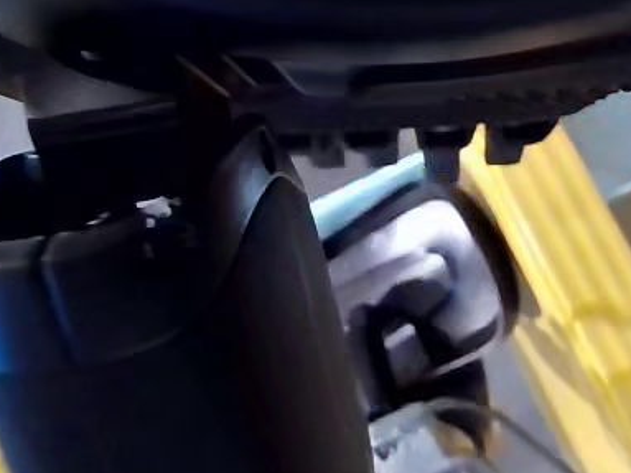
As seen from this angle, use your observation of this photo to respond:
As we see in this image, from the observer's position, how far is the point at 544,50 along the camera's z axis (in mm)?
59

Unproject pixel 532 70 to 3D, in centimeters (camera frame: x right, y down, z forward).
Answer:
(2.9, -2.2, 6.4)

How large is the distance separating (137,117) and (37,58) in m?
0.02

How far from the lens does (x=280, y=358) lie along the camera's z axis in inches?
2.48

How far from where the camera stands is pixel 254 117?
7.0 cm

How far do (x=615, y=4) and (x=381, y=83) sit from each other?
30mm

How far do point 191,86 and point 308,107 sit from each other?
0.87 inches

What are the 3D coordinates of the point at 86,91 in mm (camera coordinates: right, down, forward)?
(-29, -19, 64)

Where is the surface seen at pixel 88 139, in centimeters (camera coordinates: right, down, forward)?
(-2.7, -1.2, 6.1)

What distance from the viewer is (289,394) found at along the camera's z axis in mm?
63

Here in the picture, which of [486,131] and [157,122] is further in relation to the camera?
[486,131]

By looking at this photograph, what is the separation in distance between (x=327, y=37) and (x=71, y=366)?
1.76 inches

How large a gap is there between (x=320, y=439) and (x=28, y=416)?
0.03 meters

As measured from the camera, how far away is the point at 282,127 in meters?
0.09

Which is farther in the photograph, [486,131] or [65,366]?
[486,131]

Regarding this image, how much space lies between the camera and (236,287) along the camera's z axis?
0.06 metres

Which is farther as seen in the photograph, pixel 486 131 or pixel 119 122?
pixel 486 131

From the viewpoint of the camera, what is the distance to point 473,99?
73 mm

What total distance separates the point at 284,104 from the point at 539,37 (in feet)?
0.13

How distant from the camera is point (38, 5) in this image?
55 millimetres

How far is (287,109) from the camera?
0.264ft
